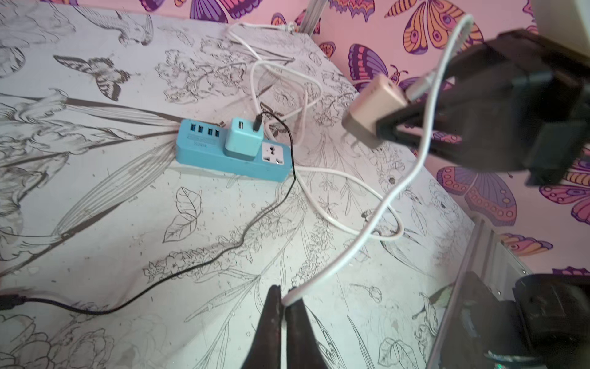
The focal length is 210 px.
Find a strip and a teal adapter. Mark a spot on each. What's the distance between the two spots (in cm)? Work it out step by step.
Strip: at (198, 150), depth ≈ 25.9 cm
Teal adapter: at (244, 137), depth ≈ 24.7 cm
Difference across the image ≈ 6.1 cm
Depth difference = 25.9 − 24.7 = 1.2 cm
Distance = √(difference across the image² + depth difference²) = √(6.1² + 1.2²) = 6.2 cm
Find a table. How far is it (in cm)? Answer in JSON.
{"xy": [96, 192], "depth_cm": 21.9}
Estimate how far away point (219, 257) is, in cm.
23.6
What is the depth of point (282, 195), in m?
0.316
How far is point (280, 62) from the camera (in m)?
0.521
